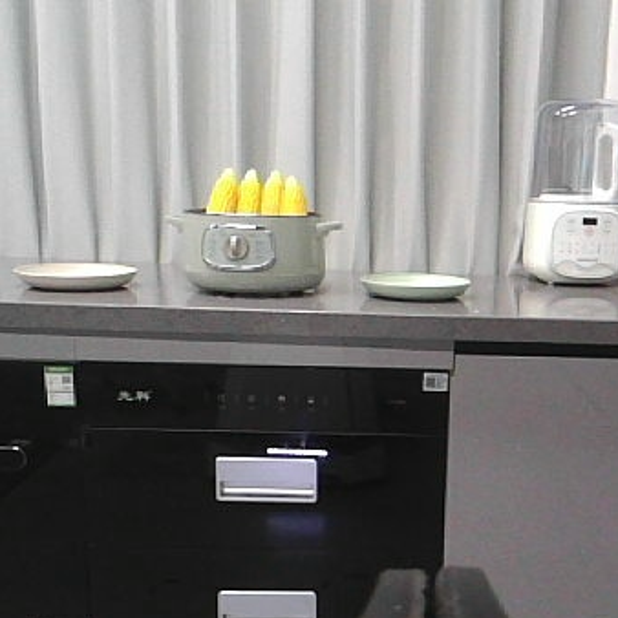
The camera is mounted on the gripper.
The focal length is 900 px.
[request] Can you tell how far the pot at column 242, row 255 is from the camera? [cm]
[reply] It's about 154.3 centimeters away.
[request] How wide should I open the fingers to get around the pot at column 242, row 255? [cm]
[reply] 12.8 centimeters
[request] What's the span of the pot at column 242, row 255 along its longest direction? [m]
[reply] About 0.255 meters, I think.
